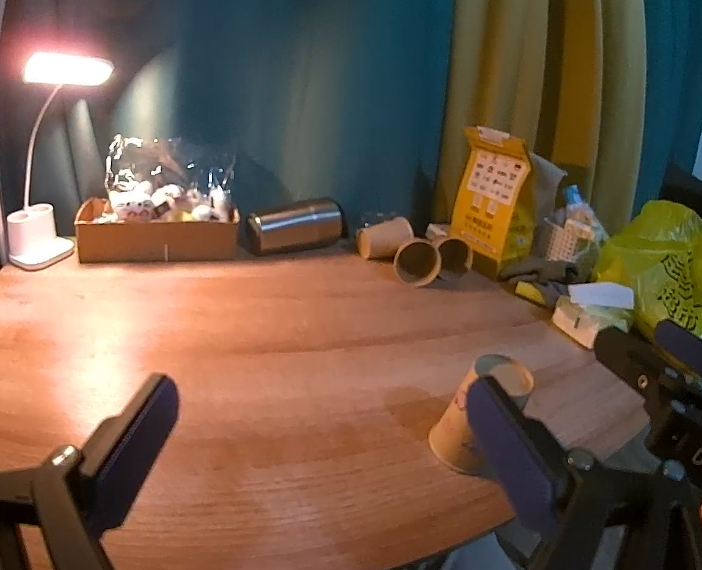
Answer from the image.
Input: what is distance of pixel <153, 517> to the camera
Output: Close to 18.6 centimeters.
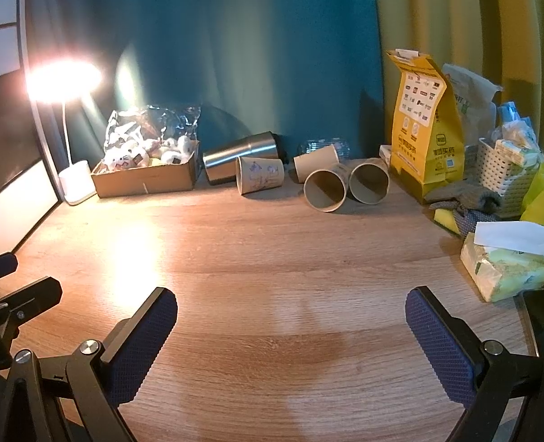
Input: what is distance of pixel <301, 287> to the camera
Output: Close to 33.5 centimeters.
